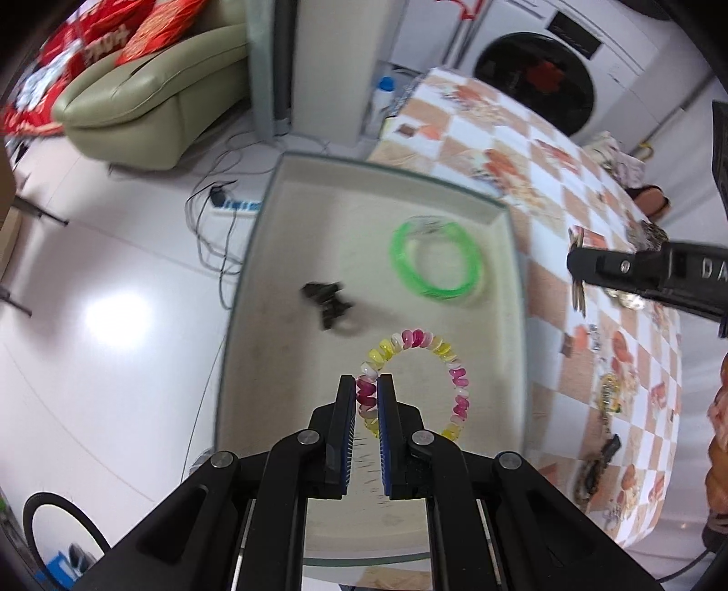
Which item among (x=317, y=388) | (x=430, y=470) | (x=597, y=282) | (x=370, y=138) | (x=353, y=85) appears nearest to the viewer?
(x=430, y=470)

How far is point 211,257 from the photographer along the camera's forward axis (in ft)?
2.504

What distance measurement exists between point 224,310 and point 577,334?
0.808 metres

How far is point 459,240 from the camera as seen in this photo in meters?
0.241

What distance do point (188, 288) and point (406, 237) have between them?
0.756 meters

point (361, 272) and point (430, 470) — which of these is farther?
point (361, 272)

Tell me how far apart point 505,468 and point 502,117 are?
1.653 ft

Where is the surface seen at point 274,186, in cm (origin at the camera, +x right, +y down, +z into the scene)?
(-7.1, -9.6, 19.2)

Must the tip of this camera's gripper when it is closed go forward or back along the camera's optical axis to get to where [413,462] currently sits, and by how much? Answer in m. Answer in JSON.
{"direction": "back", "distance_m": 0.057}

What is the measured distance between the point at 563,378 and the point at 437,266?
18.0 centimetres

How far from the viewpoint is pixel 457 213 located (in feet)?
0.829

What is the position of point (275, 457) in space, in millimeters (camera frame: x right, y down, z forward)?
(-26, 41, 68)

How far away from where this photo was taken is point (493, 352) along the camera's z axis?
0.221 metres

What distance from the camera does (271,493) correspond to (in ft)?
0.179

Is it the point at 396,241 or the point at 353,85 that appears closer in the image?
the point at 396,241

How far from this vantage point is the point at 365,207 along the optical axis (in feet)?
0.769

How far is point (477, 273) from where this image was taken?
228 mm

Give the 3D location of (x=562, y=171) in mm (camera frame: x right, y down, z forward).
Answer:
(329, -235, 345)

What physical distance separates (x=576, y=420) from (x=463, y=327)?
18.0 cm

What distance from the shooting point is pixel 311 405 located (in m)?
0.178

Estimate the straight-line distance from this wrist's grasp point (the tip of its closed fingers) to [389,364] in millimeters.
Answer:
68

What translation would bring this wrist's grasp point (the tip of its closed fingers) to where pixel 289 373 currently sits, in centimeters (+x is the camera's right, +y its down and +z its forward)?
(-5.3, 0.7, 5.1)

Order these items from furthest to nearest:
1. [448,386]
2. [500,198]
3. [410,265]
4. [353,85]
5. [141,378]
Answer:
[353,85], [141,378], [500,198], [410,265], [448,386]

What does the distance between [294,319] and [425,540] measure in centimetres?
19.4

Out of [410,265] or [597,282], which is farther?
[410,265]

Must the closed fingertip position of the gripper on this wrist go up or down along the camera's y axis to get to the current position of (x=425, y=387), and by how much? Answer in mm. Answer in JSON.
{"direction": "down", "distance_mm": 22}

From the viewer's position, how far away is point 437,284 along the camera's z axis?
22.4 centimetres
